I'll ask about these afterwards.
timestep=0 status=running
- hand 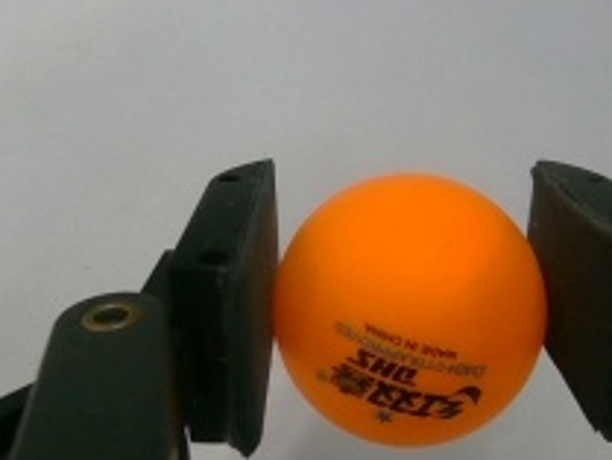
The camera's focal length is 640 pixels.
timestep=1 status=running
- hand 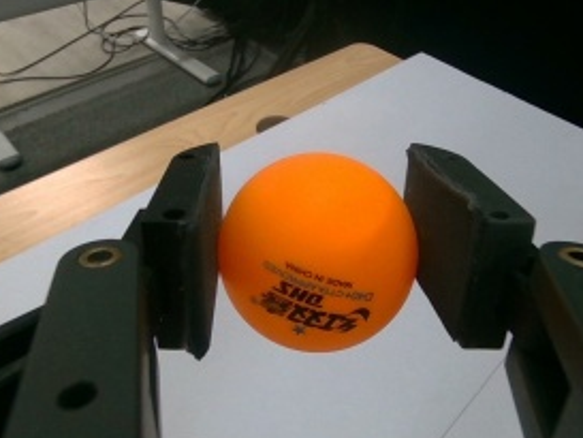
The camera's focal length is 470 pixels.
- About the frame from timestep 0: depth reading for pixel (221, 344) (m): 0.084
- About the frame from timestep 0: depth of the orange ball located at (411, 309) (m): 0.089
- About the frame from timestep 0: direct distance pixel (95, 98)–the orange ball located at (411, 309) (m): 0.140
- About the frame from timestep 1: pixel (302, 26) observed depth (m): 1.622
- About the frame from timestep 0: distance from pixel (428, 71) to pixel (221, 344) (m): 0.156
